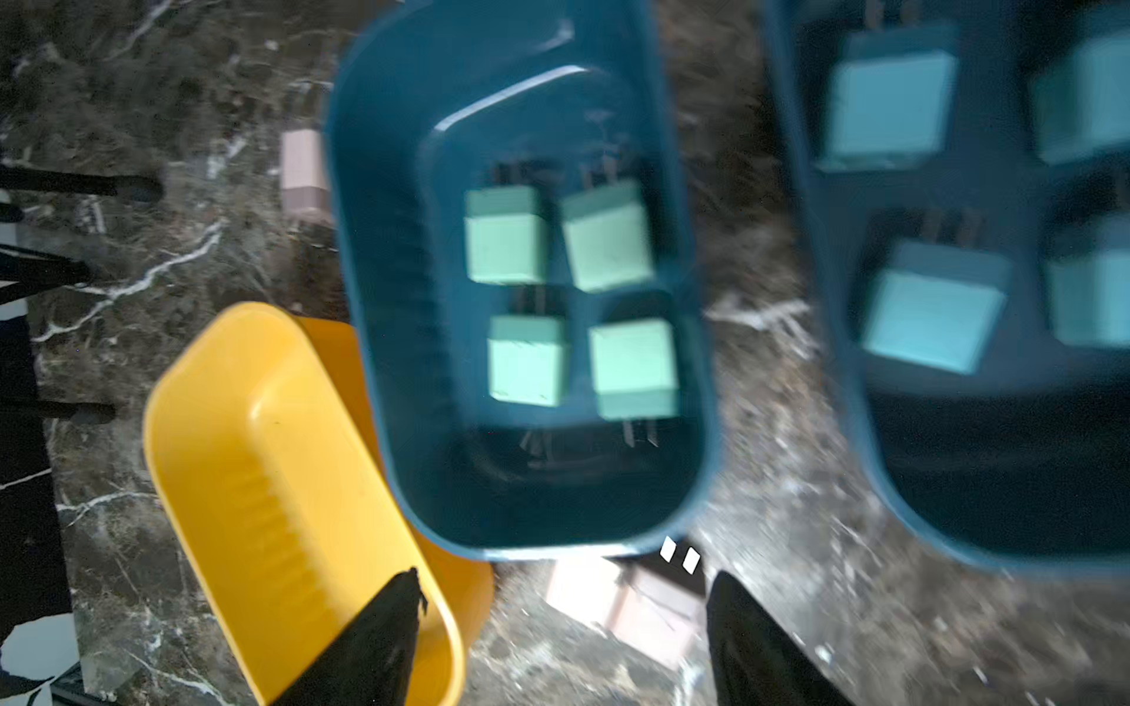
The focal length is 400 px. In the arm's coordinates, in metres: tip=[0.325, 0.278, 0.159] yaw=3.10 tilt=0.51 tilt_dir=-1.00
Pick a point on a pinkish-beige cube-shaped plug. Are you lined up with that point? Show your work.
Pinkish-beige cube-shaped plug: at (303, 163)
Going straight down, the gripper lands at: (635, 440)
Gap right in the image ≈ -0.188 m
Gap up in the image ≈ 0.148 m
Image right, in the arm's axes = (cos(yaw), sin(yaw)) = (cos(3.10), sin(3.10)) = (-0.999, 0.042)
Image up, in the arm's axes = (-sin(yaw), cos(yaw)) = (-0.042, -0.999)
Move = gap right × image right + gap up × image up = -0.188 × (-0.999, 0.042) + 0.148 × (-0.042, -0.999) = (0.182, -0.156) m
Target = tip + move = (0.325, 0.278) + (0.182, -0.156) = (0.507, 0.122) m
Length of the move = √(0.182² + (-0.156)²) = 0.240 m
Lined up (within 0.02 m)? 0.240 ≥ 0.02, so no
